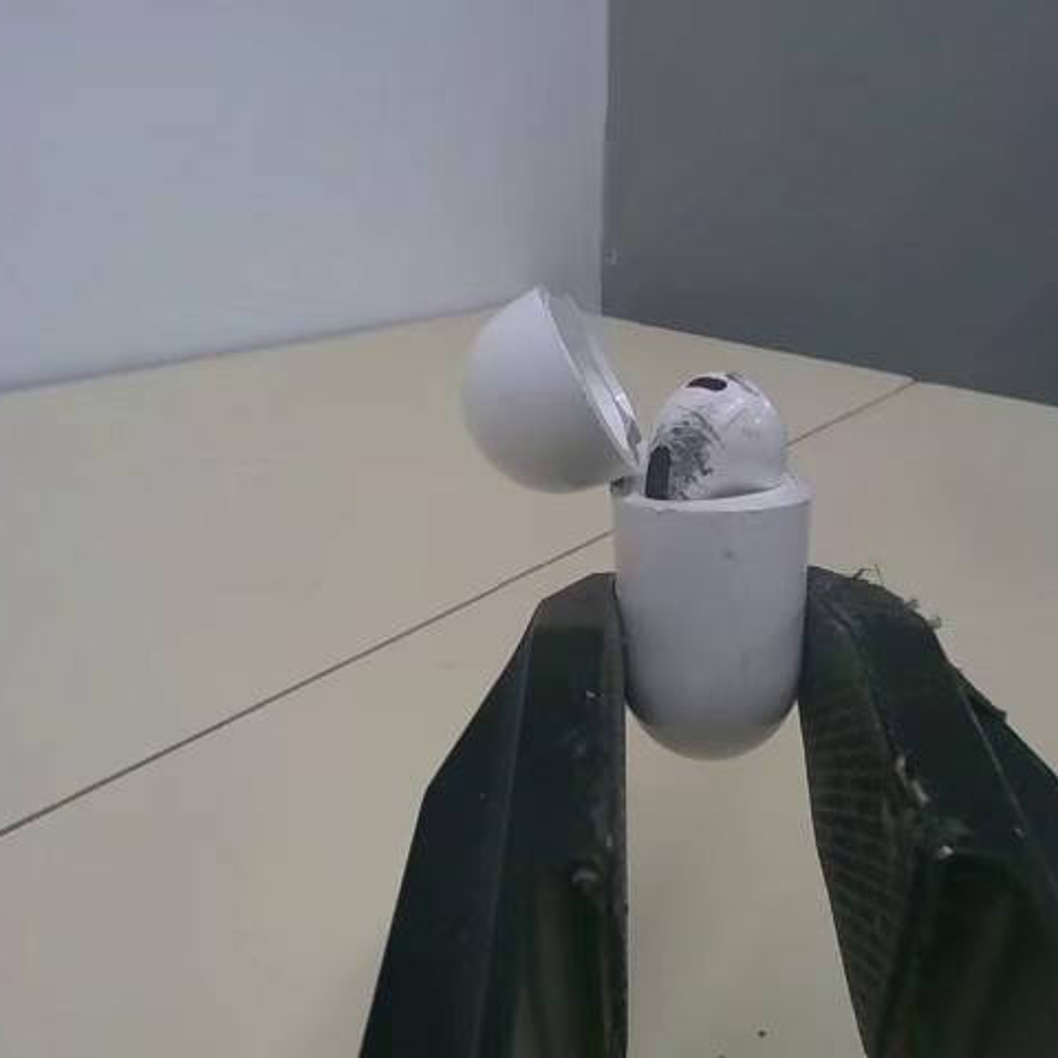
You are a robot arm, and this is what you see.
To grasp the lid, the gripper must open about 1.5 centimeters.
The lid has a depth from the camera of 8.1 centimeters.
